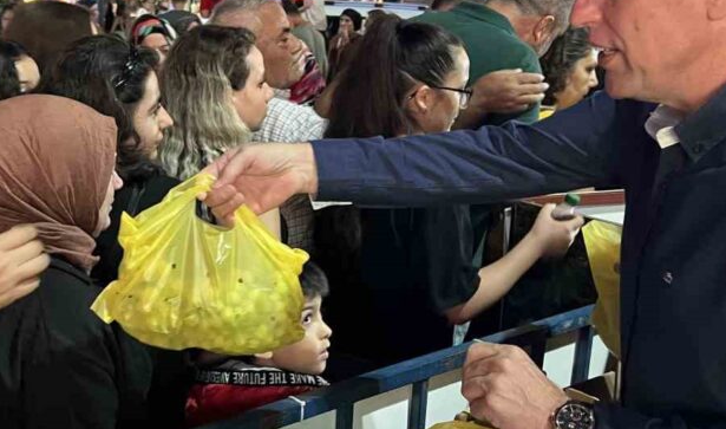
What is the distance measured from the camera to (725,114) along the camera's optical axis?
4.89ft

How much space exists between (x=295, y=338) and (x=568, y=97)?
12.7 ft

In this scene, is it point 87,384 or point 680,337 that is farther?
point 87,384

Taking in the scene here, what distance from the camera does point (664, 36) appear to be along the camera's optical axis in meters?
1.52

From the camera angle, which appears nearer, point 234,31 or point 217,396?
point 217,396

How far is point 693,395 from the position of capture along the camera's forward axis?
1534 millimetres

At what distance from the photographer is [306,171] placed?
78.1 inches

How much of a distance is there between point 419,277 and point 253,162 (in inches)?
42.2

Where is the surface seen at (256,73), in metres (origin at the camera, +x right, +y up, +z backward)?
(-0.45, 0.59, -3.78)

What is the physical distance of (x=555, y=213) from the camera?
3207mm

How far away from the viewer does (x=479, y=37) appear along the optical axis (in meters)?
4.40

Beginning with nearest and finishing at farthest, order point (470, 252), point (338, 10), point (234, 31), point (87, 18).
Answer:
point (470, 252), point (234, 31), point (87, 18), point (338, 10)

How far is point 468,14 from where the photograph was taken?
180 inches

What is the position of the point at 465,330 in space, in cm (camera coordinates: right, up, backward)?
(38, -43, -335)

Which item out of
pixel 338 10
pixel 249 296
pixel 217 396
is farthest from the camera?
pixel 338 10

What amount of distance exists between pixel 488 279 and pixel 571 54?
2.79m

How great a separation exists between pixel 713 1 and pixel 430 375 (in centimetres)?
116

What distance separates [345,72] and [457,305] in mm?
1005

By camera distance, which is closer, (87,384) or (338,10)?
(87,384)

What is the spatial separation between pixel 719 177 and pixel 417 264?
1.47m

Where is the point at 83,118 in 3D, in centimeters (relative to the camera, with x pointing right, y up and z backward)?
(-66, 23, -210)

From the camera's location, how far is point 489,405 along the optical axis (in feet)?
5.38

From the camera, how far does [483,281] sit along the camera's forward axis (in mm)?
3082
